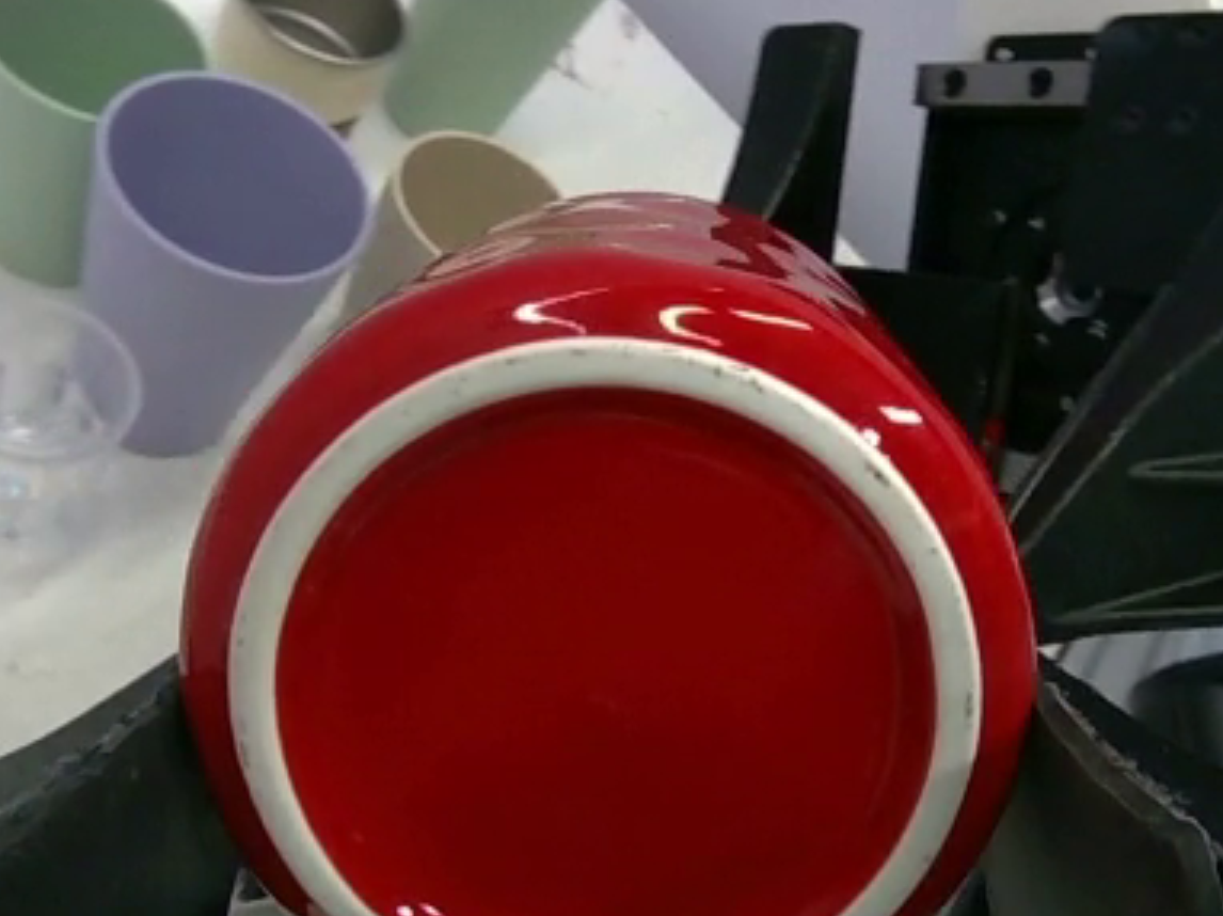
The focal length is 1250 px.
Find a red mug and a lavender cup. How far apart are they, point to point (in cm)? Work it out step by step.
Red mug: pixel (613, 654), depth ≈ 11.7 cm
Lavender cup: pixel (228, 200), depth ≈ 44.5 cm
Gap in the image plane ≈ 19.8 cm
Depth gap = 44.5 − 11.7 = 32.8 cm
Total distance = √(gap in the image plane² + depth gap²) = √(19.8² + 32.8²) = 38.3 cm
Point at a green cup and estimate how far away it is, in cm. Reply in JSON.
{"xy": [59, 33], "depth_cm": 44.9}
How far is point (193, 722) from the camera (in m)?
0.121
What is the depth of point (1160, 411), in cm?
18.4
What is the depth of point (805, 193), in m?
0.262
